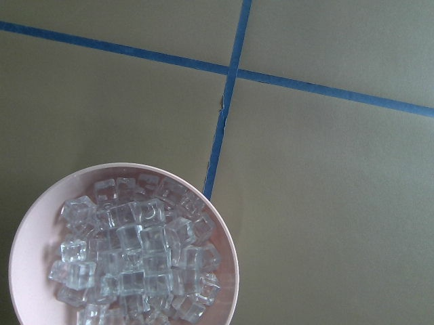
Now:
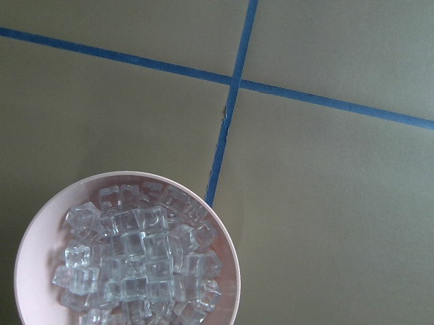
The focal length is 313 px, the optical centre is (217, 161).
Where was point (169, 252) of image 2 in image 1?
[166, 246]
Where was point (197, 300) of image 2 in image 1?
[196, 294]
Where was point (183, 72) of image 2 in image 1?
[179, 62]
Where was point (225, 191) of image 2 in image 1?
[223, 183]
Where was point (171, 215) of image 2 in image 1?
[169, 208]
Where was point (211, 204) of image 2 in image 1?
[209, 197]
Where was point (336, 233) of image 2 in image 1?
[337, 225]
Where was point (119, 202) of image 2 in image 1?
[115, 196]
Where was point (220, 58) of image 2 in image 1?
[216, 47]
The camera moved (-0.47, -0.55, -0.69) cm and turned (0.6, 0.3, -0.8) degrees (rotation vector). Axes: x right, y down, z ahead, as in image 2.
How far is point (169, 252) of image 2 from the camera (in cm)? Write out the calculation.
Same point in image 1: (166, 246)
Lens distortion: small
With the camera's turn undone = (166, 246) rotated by (-0.6, -0.3, 0.8) degrees = (163, 249)
Shift in x = 163 - 169 = -6 px, too small to triangulate
Depth ≈ 31.6 cm
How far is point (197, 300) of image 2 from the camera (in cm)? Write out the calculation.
Same point in image 1: (196, 294)
Lens distortion: small
With the camera's turn undone = (196, 294) rotated by (-0.6, -0.3, 0.8) degrees = (192, 298)
Shift in x = 192 - 197 = -5 px, too small to triangulate
Depth ≈ 32.5 cm
